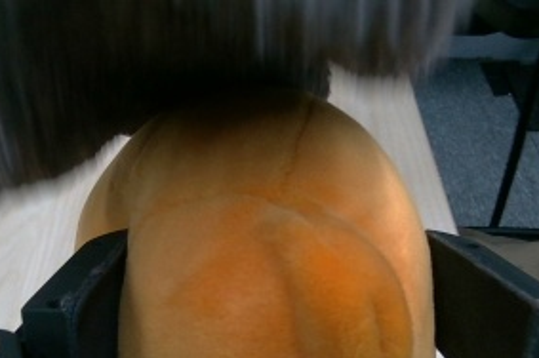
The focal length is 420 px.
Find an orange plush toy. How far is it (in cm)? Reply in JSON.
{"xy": [277, 347], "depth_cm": 6.3}
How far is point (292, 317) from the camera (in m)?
0.064
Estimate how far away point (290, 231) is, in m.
0.069
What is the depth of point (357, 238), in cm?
6.9
